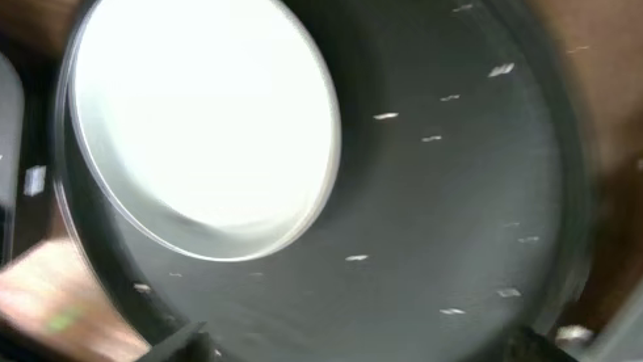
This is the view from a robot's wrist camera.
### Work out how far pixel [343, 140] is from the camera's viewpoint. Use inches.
10.6 in

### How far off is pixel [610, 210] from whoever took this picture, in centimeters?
23.0 cm

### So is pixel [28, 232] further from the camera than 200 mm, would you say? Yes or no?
yes

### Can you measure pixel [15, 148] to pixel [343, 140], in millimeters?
249 mm

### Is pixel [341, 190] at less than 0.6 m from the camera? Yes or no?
yes

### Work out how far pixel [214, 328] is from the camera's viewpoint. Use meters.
0.351 m

